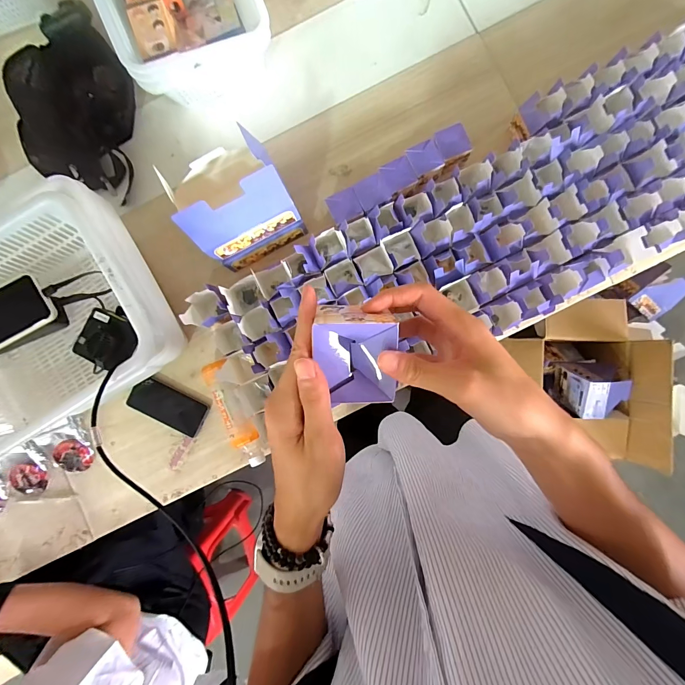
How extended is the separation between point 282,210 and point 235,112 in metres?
0.302

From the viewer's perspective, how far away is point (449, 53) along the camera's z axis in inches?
27.96

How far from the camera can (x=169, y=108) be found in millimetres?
773

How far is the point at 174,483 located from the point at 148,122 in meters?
0.780

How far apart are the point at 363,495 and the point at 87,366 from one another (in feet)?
1.594

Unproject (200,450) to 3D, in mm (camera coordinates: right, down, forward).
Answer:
(-298, 228, 749)

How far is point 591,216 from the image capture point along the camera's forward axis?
24.93 inches

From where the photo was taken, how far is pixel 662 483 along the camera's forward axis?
1.536m

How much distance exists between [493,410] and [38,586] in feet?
3.178

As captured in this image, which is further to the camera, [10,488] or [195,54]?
[10,488]

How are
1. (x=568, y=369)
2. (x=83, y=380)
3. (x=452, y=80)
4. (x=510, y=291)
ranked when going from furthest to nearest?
(x=568, y=369) → (x=452, y=80) → (x=510, y=291) → (x=83, y=380)

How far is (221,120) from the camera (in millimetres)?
751

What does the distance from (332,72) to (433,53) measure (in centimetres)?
21.6

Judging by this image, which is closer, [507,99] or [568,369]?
[507,99]

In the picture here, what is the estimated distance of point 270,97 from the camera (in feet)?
2.452

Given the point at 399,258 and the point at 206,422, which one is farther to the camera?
the point at 206,422

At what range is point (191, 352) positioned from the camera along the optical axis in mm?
759

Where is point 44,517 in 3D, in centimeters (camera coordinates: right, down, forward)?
(-62.1, 36.8, 75.7)

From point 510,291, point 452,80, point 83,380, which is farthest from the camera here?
point 452,80

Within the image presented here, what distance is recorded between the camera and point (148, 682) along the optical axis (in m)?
0.779

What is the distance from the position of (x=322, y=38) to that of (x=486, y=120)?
0.394 metres

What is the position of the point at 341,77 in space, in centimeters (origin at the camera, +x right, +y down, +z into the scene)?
(0.1, -56.4, 74.5)

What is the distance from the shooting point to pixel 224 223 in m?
0.600
